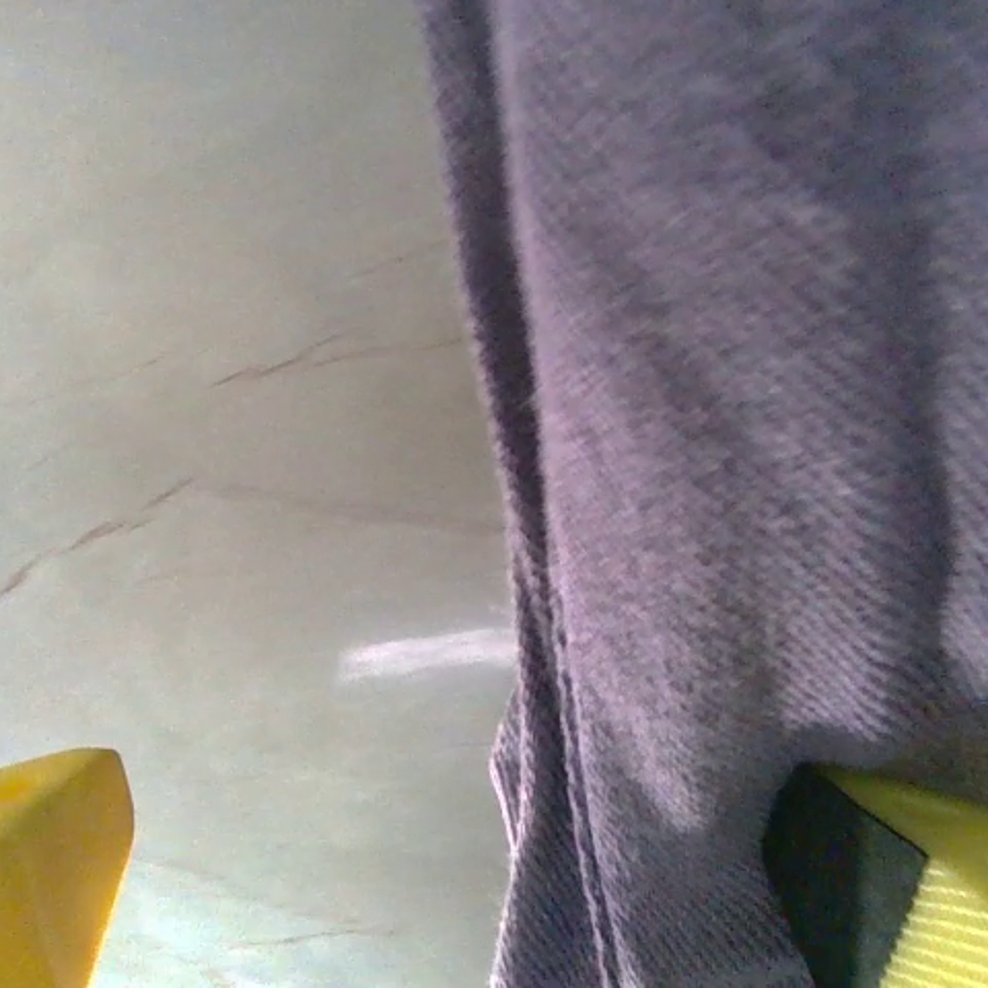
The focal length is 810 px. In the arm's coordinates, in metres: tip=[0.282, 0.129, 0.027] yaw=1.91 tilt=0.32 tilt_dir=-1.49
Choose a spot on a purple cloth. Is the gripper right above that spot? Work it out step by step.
Purple cloth: at (791, 371)
Going straight down, the gripper lands at: (499, 720)
Offset right in the picture ~ 0.028 m
Offset up in the picture ~ 0.050 m
Picture right, in the arm's axes = (cos(yaw), sin(yaw)) = (cos(1.91), sin(1.91)) = (-0.333, 0.943)
Picture up, in the arm's axes = (-sin(yaw), cos(yaw)) = (-0.943, -0.333)
Move = offset right * picture right + offset up * picture up = 0.028 * (-0.333, 0.943) + 0.050 * (-0.943, -0.333) = (-0.056, 0.010) m
New position = tip + move = (0.282, 0.129) + (-0.056, 0.010) = (0.226, 0.139) m
Distance to move = sqrt((-0.056)**2 + 0.010**2) = 0.057 m
Lined up (within 0.02 m)? 0.057 >= 0.02, so no
